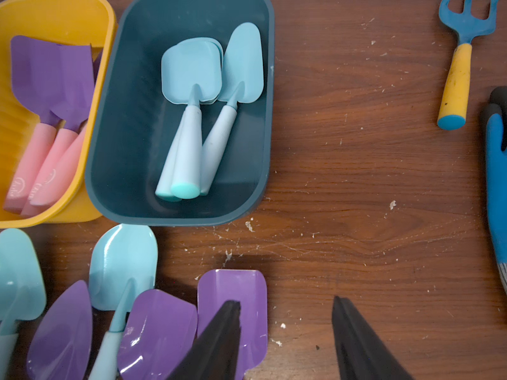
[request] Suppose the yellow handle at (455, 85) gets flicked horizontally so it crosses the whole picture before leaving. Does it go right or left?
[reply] left
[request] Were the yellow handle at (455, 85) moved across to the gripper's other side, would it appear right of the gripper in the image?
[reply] no
